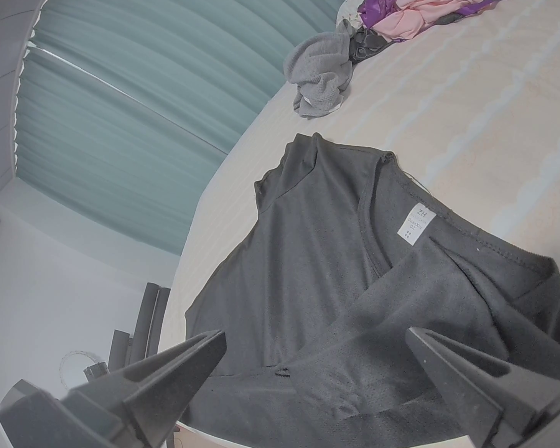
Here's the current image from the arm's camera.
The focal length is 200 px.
[request] Looking at this photo, would you say the spot at (143, 277) is nearer to the camera than the spot at (268, 348)? Answer yes or no.
[reply] no
[request] camera distance: the spot at (438, 302) less than the spot at (424, 176)? Answer yes or no.
[reply] yes
[request] Tell me: the spot at (315, 70) or the spot at (153, 235), which is nearer the camera?
[reply] The spot at (315, 70) is in front.
[request] Estimate how far the spot at (424, 176) lies from the spot at (143, 277) in the physical scene. Use m. No need to be exact.
[reply] Roughly 2.80 metres.
